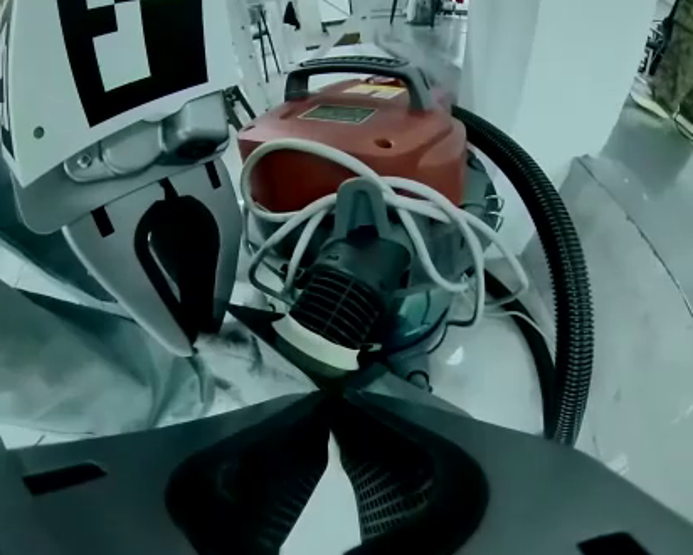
The black corrugated hose near (566, 271) is how far from the camera?
Roughly 0.202m.
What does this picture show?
A gripper's dark jaws are in front of a red and dark machine that looks like a vacuum cleaner, with a pale coiled cord and a black ribbed hose, and a black-and-white marker is at the upper left.
What's the camera's distance to pixel (157, 325)?
Roughly 0.118m.
What's the spatial distance between the black corrugated hose near (566, 271) and pixel (407, 73)?
Roughly 0.231m.
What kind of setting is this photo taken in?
It is an indoor space with a pale floor.
Which of these is closer to the viewer: pixel (535, 106) or pixel (454, 239)?
Pixel (454, 239).
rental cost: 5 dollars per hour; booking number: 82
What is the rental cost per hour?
The rental cost is 5 dollars per hour.
